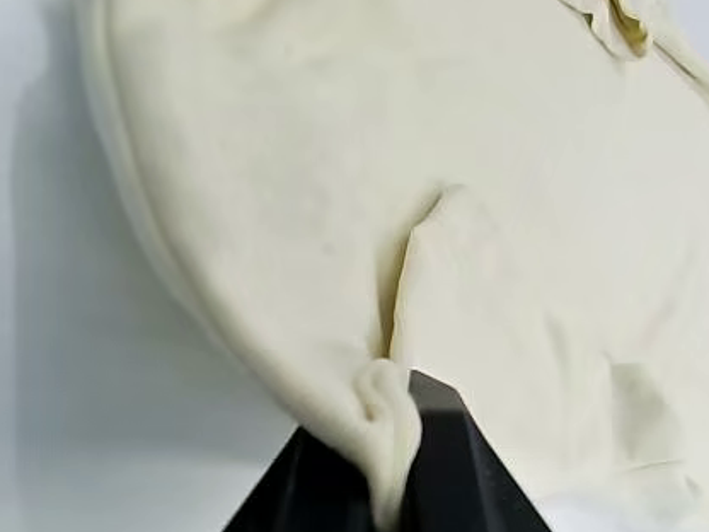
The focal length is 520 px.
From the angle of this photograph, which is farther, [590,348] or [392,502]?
[590,348]

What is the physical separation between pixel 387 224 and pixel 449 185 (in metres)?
0.033

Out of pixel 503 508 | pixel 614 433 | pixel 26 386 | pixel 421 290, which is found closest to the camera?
pixel 503 508

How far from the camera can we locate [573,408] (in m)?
0.174

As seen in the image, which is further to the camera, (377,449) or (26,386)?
(26,386)

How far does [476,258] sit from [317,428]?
104mm

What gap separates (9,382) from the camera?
0.321 ft

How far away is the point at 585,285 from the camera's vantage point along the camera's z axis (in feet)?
0.656

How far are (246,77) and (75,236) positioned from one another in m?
0.050

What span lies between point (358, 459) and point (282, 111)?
0.092m

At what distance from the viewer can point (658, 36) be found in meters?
0.292

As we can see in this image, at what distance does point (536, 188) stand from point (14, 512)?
0.180 meters

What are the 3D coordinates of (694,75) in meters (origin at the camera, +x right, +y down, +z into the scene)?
(0.202, -0.112, 0.314)

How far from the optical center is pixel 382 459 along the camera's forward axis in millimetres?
62

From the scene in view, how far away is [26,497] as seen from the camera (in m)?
0.094

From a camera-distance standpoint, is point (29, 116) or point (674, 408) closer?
point (29, 116)

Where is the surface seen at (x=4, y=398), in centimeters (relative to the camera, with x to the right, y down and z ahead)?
(-6.4, 2.4, 9.7)

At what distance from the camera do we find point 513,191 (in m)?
0.183

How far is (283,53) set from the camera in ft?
0.446

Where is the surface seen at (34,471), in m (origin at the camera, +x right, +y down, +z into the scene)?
(-0.059, 0.038, 0.096)

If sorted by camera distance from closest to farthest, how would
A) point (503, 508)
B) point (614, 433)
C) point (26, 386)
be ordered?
point (503, 508)
point (26, 386)
point (614, 433)

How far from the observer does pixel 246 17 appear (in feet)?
0.428

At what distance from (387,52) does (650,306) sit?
165 millimetres
